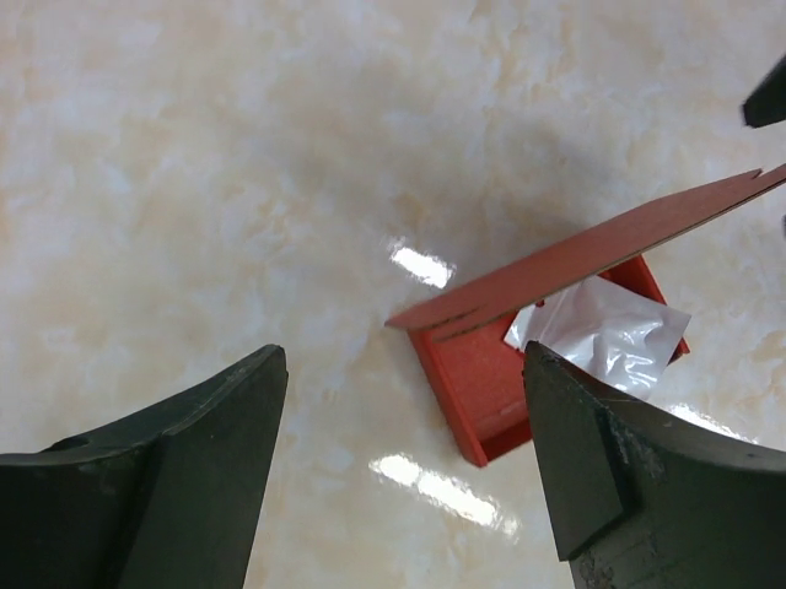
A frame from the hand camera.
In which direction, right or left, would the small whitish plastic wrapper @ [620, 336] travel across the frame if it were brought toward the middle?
left
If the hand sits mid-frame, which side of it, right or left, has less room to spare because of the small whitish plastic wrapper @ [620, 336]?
right
